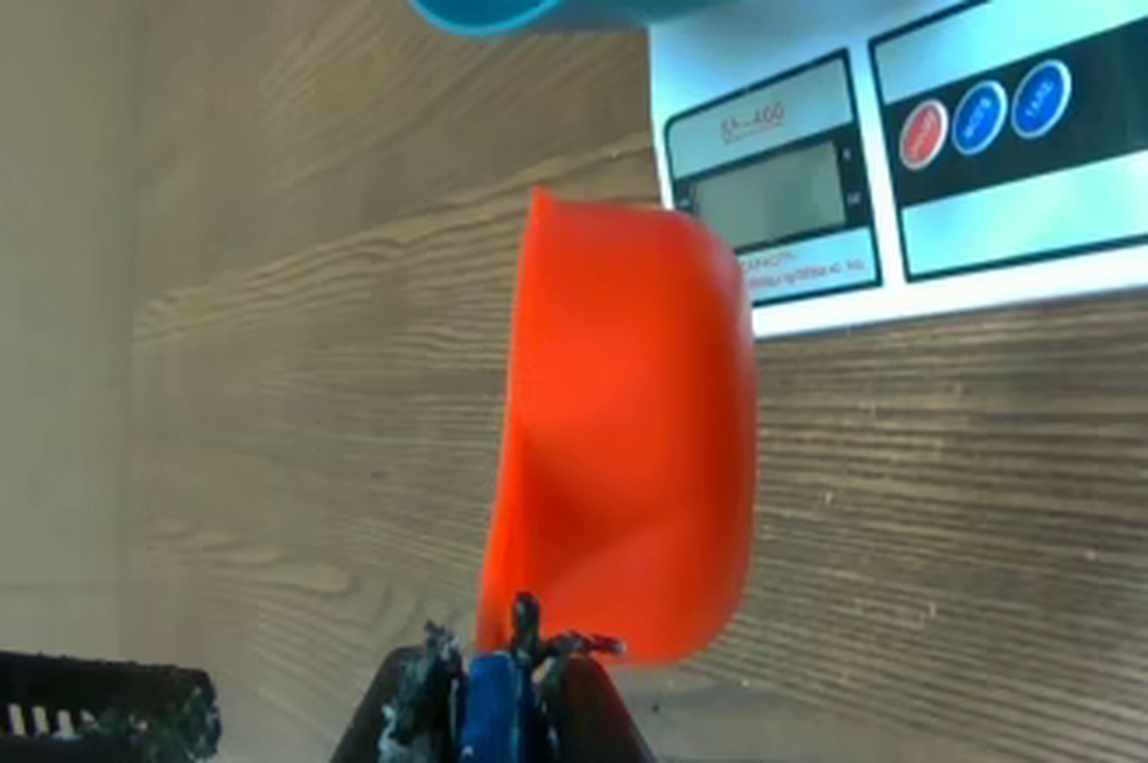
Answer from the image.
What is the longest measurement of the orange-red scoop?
At full length, the orange-red scoop measures close to 5.2cm.
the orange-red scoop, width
The width of the orange-red scoop is 3.0cm.
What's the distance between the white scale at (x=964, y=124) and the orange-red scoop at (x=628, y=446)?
The Euclidean distance from the white scale at (x=964, y=124) to the orange-red scoop at (x=628, y=446) measures 14.6cm.
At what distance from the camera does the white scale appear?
The white scale sits 23.8cm from the camera.
